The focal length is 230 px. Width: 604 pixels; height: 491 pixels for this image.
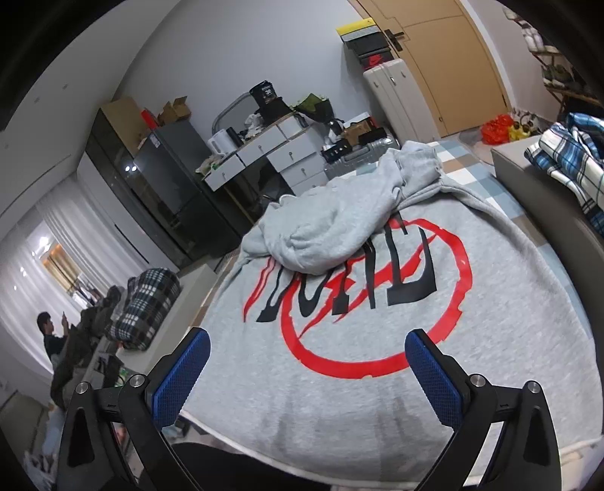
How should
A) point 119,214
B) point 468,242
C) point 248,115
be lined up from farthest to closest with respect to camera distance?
point 119,214 → point 248,115 → point 468,242

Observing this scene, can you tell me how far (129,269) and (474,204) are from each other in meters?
3.62

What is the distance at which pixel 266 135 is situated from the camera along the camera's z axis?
1.42 m

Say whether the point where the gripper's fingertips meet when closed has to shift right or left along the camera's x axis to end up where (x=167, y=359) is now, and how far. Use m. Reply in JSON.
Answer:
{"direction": "left", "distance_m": 0.060}

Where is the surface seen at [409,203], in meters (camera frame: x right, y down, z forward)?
(0.157, -0.093, 0.331)

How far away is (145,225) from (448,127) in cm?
332.9

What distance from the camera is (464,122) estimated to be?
1.35 meters

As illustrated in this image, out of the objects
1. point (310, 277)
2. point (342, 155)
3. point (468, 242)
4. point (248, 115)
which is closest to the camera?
point (468, 242)

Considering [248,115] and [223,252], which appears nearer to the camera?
[248,115]

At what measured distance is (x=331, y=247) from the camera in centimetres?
30.8

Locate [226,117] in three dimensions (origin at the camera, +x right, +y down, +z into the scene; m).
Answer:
(-0.725, -1.290, 1.689)

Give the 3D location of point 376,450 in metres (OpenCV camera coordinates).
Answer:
(0.054, 0.149, 0.135)

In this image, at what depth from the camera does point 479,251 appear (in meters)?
0.21

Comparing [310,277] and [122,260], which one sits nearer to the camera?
[310,277]

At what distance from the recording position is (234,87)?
5.029 feet

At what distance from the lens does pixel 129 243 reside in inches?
98.10

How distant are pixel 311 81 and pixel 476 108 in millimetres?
1391

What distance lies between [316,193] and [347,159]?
2.889ft

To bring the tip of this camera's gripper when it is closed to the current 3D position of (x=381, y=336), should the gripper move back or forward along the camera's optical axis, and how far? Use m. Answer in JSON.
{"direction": "forward", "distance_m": 0.086}

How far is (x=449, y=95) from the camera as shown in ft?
4.09

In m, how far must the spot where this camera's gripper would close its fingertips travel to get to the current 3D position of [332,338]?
0.13

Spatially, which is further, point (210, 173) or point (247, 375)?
point (210, 173)

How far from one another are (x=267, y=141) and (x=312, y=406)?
5.308 feet

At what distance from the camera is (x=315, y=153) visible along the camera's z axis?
4.802 ft

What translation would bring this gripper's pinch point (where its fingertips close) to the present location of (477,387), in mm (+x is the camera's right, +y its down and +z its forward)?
(57, 6, -73)

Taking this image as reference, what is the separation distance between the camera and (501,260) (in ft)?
0.61

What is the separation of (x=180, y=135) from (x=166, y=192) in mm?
576
